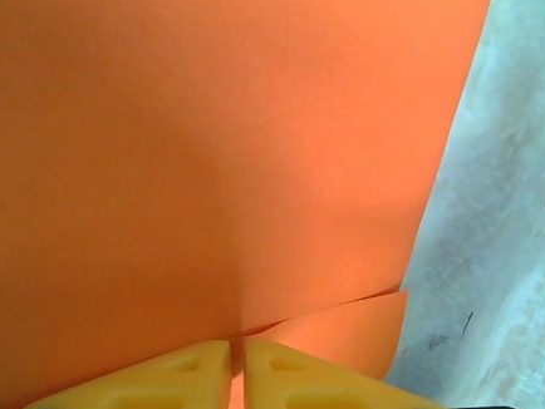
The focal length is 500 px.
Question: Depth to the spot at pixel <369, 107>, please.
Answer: 9.5 centimetres, roughly.

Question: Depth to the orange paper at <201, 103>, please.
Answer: 6.8 centimetres, roughly.

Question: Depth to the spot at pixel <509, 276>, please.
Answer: 19.7 centimetres, roughly.

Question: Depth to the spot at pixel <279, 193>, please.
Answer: 8.6 centimetres, roughly.

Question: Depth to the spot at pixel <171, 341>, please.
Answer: 8.2 centimetres, roughly.

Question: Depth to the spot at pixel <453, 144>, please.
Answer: 12.6 centimetres, roughly.

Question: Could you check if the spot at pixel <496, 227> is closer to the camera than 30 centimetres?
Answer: Yes.

